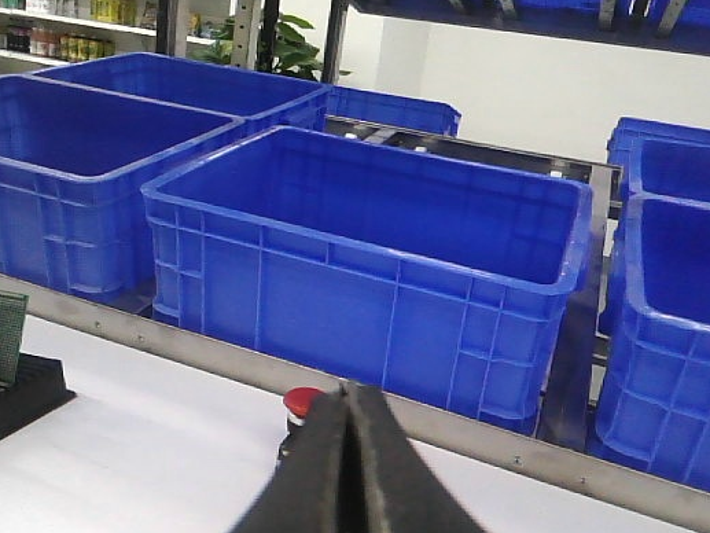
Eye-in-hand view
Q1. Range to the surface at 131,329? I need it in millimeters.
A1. The camera is 735 millimeters from the surface at 131,329.

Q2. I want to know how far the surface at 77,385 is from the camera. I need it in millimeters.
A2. It's roughly 652 millimeters from the lens.

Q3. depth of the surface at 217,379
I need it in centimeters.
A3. The depth is 70.1 centimeters.

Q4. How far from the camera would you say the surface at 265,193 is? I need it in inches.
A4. The depth is 36.5 inches.

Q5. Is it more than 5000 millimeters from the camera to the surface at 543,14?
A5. no

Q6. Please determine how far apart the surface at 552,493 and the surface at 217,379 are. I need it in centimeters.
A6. About 33.9 centimeters apart.

